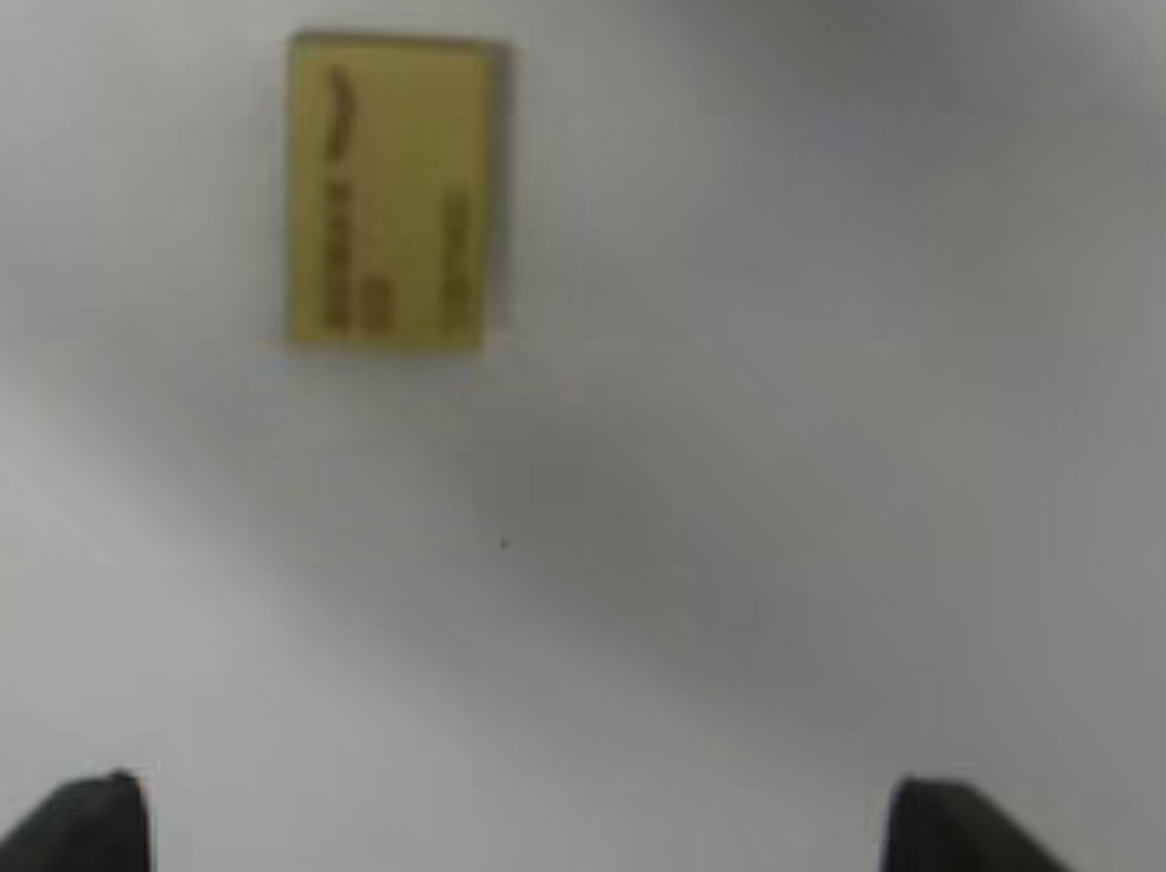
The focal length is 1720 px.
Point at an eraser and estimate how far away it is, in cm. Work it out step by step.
Location: (393, 194)
Edges: (385, 352), (400, 37)
Apparent span = sqrt((400 - 385)**2 + (352 - 37)**2) = 315 px
Physical span ~ 3.2 cm
Depth = focal length * physical span / apparent span = 1720 * 3.2 / 315 = 17.5 cm
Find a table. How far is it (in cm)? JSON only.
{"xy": [1104, 194], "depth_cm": 18.8}
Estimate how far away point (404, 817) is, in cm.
21.0
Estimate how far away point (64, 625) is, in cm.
20.0
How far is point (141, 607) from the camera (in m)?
0.200
